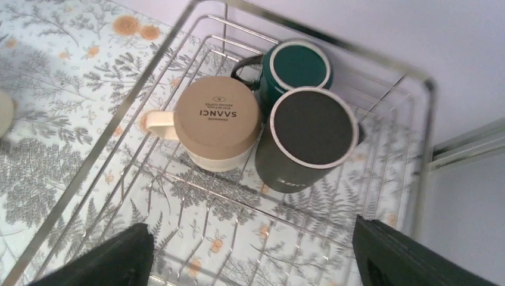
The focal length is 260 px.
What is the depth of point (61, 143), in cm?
33.6
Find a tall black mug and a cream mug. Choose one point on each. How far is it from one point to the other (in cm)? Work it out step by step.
Tall black mug: pixel (312, 135), depth ≈ 22.7 cm
Cream mug: pixel (212, 122), depth ≈ 25.4 cm
Offset across the image ≈ 9.4 cm
Depth offset = 25.4 − 22.7 = 2.7 cm
Total distance = √(offset across the image² + depth offset²) = √(9.4² + 2.7²) = 9.8 cm
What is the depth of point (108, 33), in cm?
40.0
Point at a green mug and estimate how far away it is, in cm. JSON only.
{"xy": [295, 62], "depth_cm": 28.5}
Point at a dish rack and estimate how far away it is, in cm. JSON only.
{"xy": [236, 217], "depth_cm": 33.0}
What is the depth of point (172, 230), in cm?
31.6
